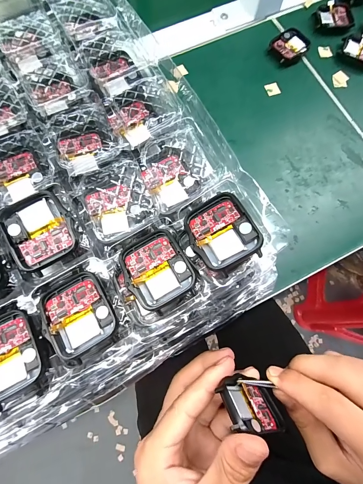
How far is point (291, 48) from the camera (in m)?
0.301
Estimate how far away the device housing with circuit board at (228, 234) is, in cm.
15.5
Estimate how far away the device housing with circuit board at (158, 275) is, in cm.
15.6
